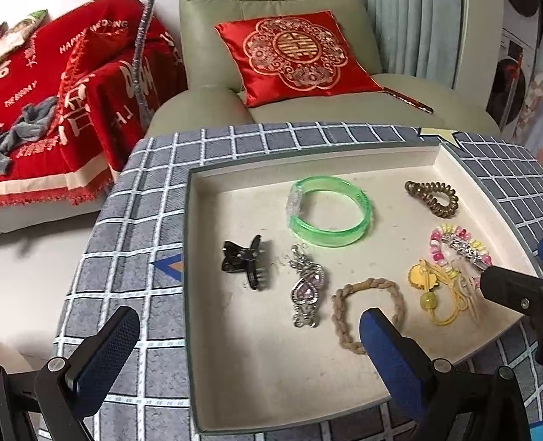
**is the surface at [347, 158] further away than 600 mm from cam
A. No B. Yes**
A

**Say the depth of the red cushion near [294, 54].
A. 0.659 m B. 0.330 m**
A

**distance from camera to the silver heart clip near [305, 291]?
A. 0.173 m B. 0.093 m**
A

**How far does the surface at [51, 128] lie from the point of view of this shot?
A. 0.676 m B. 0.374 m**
A

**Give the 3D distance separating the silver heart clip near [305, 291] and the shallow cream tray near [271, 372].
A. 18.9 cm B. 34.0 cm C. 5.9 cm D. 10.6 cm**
C

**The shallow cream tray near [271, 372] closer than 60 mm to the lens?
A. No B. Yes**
A

